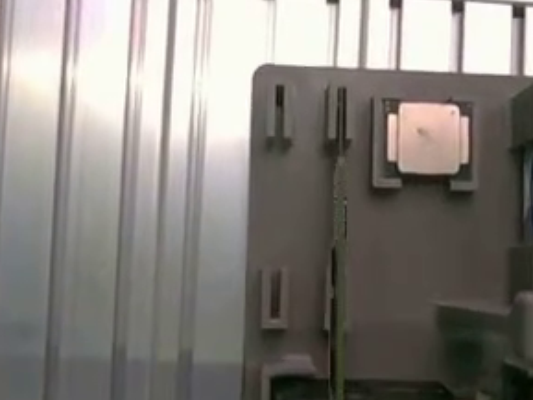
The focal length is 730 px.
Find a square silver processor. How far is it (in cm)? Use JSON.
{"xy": [428, 135], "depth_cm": 43.1}
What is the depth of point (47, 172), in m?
0.434
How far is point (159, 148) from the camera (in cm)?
44.0
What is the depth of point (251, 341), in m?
0.435
